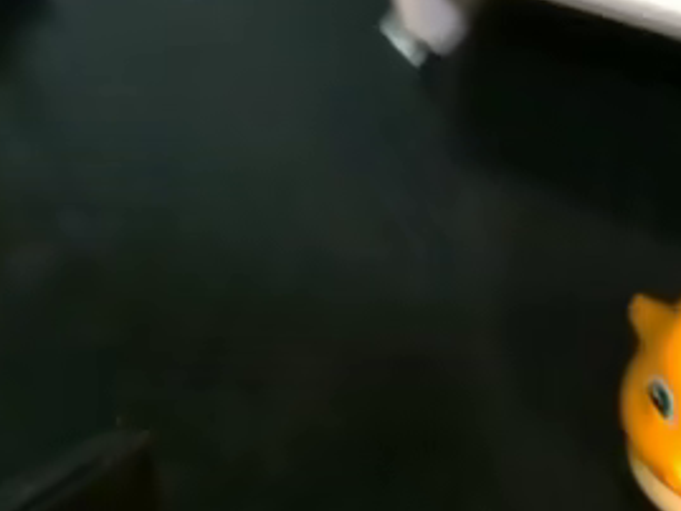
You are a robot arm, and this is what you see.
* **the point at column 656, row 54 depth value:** 43.1 cm.
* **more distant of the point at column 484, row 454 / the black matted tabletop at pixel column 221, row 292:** The black matted tabletop at pixel column 221, row 292.
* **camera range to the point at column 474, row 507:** 32.4 cm.
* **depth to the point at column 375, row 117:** 45.2 cm.
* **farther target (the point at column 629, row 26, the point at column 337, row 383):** The point at column 629, row 26.
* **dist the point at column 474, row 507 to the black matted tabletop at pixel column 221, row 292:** 16.1 cm.
